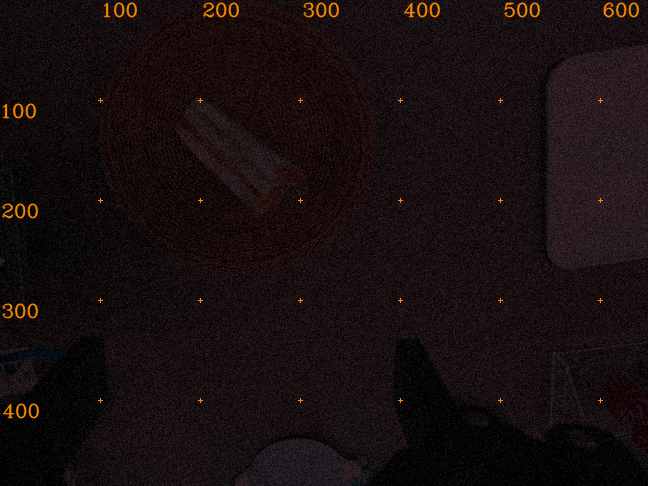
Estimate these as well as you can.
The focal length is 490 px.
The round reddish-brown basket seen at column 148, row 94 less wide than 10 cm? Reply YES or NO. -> NO
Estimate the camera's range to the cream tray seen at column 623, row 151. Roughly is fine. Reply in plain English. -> The camera is 58 cm from the cream tray seen at column 623, row 151.
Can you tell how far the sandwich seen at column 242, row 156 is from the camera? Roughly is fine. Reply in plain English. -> Looks like 48 cm.
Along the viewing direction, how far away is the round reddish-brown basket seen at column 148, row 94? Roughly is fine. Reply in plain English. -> Estimated at 54 cm.
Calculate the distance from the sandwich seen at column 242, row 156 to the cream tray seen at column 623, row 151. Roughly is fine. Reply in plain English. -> Straight line: 45 cm.
